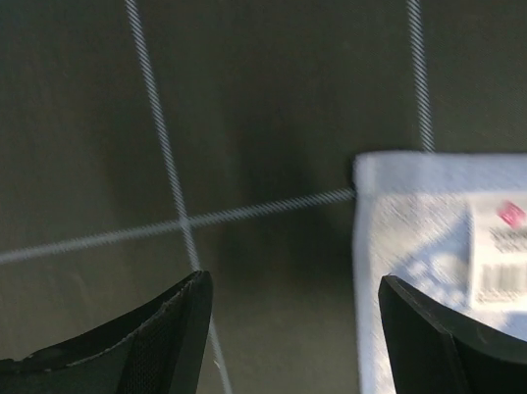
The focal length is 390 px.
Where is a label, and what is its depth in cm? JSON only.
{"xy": [511, 275], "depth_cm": 15.2}
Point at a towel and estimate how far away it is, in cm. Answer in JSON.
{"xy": [413, 220], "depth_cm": 16.1}
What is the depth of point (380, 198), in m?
0.159
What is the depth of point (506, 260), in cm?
15.2
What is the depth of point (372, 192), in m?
0.158
